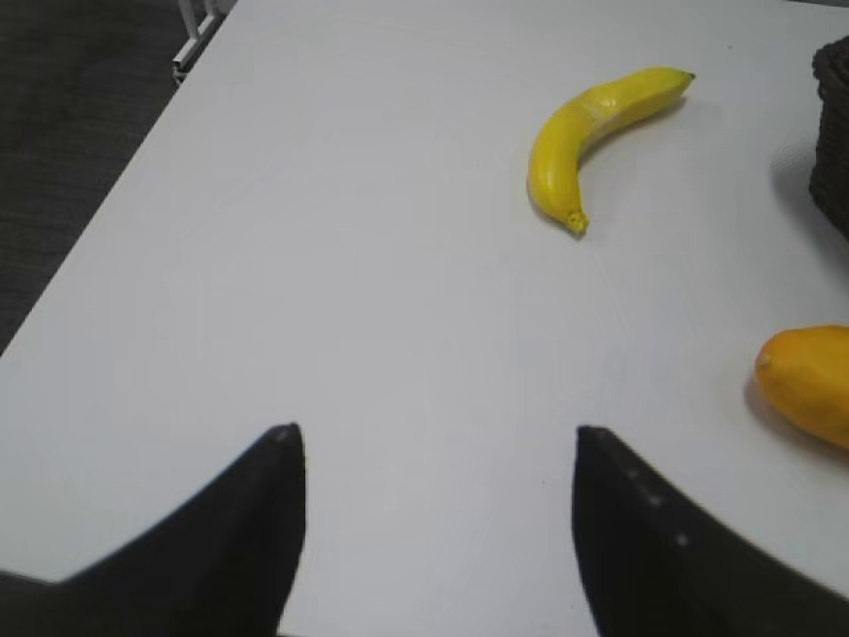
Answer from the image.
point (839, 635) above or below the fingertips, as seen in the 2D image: Below.
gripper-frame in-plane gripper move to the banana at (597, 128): 11.8 cm right, then 2.1 cm up.
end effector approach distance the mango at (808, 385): 18.7 cm.
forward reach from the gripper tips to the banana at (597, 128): 38.0 cm.
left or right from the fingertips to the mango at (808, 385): Right.
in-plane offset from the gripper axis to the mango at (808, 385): 18.3 cm right, then 8.0 cm down.
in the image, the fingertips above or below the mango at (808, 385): Below.
